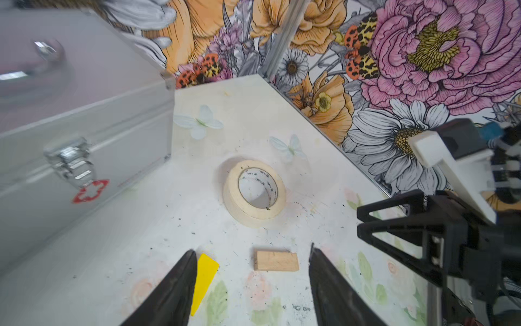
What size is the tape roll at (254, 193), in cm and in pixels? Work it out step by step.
Real size ≈ 11.1 cm
Edges: (231, 169), (274, 217)
Size in pixels = √((274 − 231)² + (217 − 169)²) = 64 px
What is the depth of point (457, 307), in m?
0.342
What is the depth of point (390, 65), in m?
0.503
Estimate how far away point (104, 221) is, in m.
0.253
